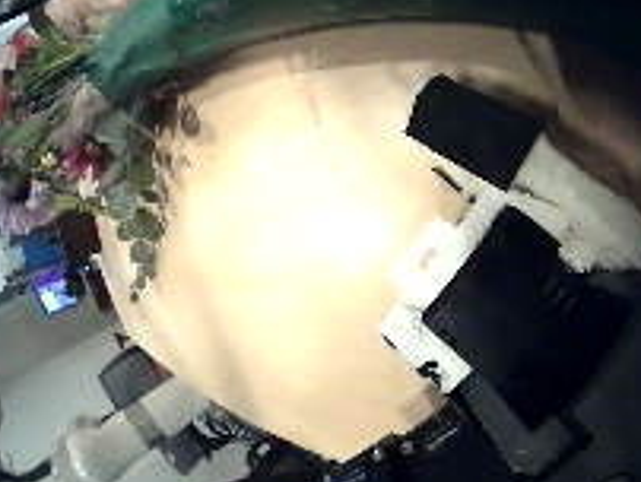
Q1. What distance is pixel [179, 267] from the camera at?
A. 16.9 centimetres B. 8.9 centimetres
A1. A.

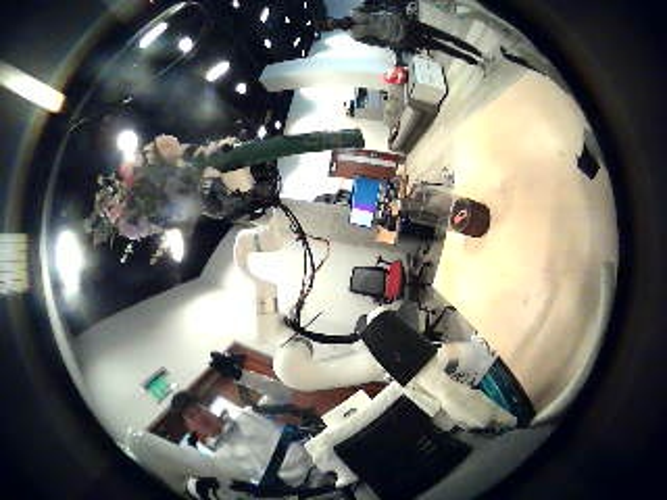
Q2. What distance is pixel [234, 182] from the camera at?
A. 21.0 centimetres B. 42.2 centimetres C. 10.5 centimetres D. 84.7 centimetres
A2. A.

